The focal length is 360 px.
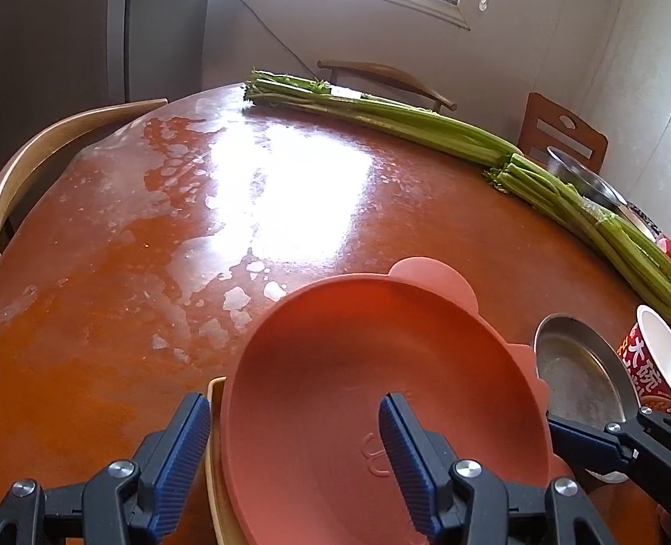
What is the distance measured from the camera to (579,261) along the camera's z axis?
1.227ft

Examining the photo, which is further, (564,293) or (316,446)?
(564,293)

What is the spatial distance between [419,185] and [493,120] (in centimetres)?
116.1

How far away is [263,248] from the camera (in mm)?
234

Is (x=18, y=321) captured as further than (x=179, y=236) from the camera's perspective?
No

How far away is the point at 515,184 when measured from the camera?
0.44m

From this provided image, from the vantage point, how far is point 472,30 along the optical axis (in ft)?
3.32

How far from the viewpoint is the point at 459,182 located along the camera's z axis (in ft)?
1.35

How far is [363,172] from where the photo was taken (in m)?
0.35

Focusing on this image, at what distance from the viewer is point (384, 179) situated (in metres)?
0.36

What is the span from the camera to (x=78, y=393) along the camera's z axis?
128 mm

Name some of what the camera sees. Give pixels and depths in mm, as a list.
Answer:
- orange plate (358, 395): 137 mm
- pale yellow dish (217, 487): 99 mm

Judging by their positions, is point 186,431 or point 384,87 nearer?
point 186,431

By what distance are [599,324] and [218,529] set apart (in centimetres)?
37.9

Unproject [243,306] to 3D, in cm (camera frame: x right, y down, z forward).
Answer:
(-5.2, 1.9, 19.5)

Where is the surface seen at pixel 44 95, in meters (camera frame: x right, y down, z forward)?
(-0.621, -0.423, 0.510)

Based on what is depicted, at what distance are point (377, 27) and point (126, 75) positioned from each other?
0.86 meters

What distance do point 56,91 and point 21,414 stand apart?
0.77 m
